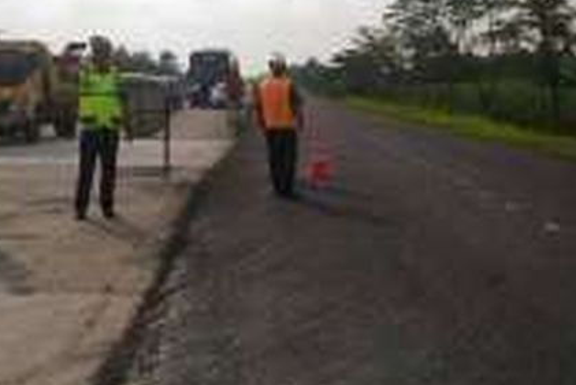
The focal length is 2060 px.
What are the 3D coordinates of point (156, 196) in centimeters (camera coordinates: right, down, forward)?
(-158, 5, 2486)

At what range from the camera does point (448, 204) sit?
78.6 ft

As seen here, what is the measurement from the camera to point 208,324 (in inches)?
518

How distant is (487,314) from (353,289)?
174cm

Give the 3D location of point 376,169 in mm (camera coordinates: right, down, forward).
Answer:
(1434, -375, 33269)

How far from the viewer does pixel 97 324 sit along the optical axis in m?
13.1

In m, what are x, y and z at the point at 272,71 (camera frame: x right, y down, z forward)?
(-0.19, -1.52, 26.07)

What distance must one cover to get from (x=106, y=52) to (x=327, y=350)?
11.0m

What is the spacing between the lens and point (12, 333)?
12640 mm

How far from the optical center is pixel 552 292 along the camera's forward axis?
576 inches

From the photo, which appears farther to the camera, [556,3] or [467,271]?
[556,3]

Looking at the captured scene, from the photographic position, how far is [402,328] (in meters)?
12.7

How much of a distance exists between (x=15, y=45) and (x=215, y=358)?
32.3 meters

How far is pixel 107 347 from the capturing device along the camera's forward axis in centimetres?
1209

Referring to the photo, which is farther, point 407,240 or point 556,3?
point 556,3

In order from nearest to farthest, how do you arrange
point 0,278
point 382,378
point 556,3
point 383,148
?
1. point 382,378
2. point 0,278
3. point 383,148
4. point 556,3

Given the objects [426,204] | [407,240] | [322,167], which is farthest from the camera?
[322,167]

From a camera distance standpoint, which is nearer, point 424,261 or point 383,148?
point 424,261

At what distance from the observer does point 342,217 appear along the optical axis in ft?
72.1

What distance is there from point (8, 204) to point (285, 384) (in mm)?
13161

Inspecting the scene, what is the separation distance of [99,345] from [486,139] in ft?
127

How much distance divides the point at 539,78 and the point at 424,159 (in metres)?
23.8

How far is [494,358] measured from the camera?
37.5 ft
